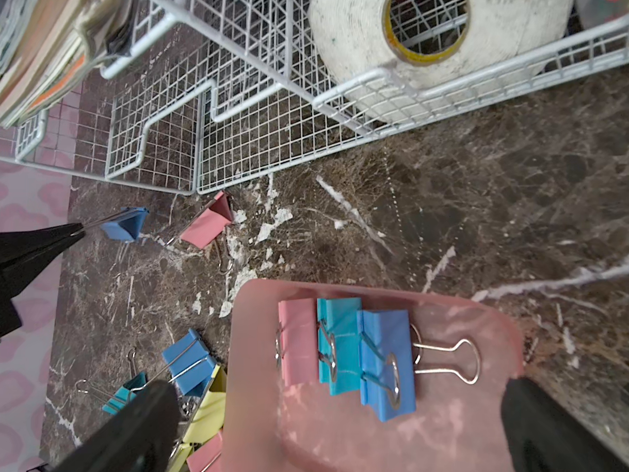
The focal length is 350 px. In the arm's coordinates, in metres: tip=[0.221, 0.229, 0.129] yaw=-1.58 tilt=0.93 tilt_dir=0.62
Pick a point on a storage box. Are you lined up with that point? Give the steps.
Storage box: at (380, 454)
Spot straight below the gripper: (474, 350)
Gap right in the picture ≈ -0.061 m
Gap up in the picture ≈ -0.061 m
Picture right, in the arm's axes = (cos(yaw), sin(yaw)) = (cos(-1.58), sin(-1.58)) = (-0.009, -1.000)
Picture up, in the arm's axes = (-sin(yaw), cos(yaw)) = (1.000, -0.009)
Move = gap right * picture right + gap up * picture up = -0.061 * (-0.009, -1.000) + (-0.061) * (1.000, -0.009) = (-0.060, 0.062) m
Goal = tip + move = (0.221, 0.229) + (-0.060, 0.062) = (0.161, 0.291) m
Distance to move = sqrt((-0.060)^2 + 0.062^2) = 0.086 m
Lined up (within 0.02 m)? 0.086 >= 0.02, so no
